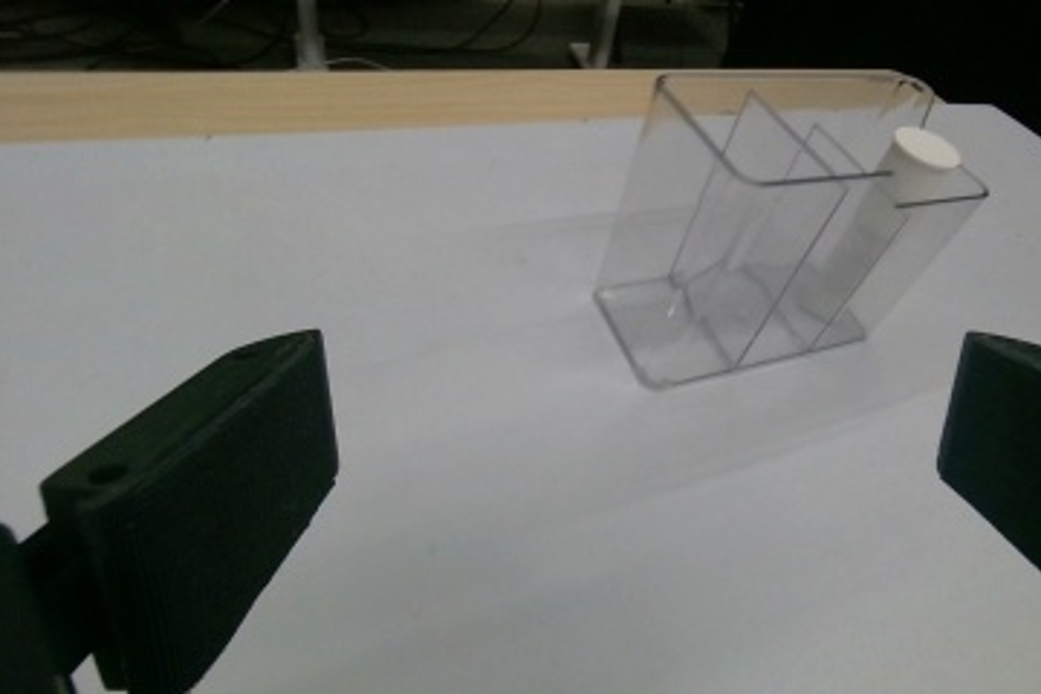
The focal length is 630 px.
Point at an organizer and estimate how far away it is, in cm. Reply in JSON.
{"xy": [776, 238], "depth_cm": 20.3}
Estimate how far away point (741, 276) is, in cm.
21.2
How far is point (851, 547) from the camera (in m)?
0.226
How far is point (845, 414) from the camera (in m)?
0.267
